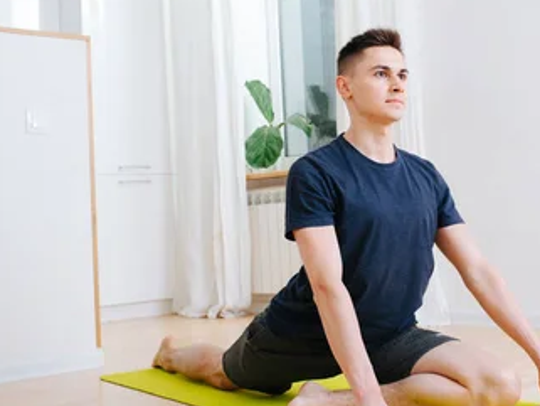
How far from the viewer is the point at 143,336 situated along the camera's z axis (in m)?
4.78

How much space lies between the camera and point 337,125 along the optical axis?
18.2 feet

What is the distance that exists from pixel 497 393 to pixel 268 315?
0.63 m

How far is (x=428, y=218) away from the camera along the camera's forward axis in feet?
7.87

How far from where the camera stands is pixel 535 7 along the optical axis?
432 centimetres

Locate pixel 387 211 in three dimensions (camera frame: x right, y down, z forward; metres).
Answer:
(0.28, 0.02, 2.34)

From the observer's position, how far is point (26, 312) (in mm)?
3503

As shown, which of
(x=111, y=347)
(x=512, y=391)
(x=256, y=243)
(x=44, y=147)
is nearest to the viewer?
(x=512, y=391)

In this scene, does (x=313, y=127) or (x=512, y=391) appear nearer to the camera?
(x=512, y=391)

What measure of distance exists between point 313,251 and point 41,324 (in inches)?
64.1

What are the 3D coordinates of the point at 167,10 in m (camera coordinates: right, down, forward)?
(-0.62, -1.16, 6.03)

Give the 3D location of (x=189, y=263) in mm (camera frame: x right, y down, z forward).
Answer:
(-459, 345, 5767)

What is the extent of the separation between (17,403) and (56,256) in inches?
26.0

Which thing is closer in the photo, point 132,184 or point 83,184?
point 83,184

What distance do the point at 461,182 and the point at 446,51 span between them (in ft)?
2.09

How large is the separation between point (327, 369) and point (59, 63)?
1645mm

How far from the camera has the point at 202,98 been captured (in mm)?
5767

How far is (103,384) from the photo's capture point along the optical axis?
130 inches

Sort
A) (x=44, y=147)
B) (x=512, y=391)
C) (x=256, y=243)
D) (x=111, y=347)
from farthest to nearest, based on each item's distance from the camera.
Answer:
(x=256, y=243) → (x=111, y=347) → (x=44, y=147) → (x=512, y=391)

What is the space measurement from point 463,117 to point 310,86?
5.62 feet

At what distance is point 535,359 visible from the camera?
2.28 meters

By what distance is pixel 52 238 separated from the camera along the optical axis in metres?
3.56

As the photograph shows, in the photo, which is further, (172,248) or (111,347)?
(172,248)
